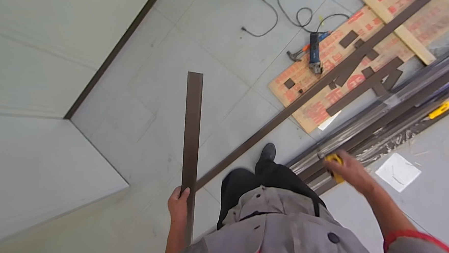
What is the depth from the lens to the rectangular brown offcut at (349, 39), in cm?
125.8
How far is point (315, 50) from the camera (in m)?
1.217
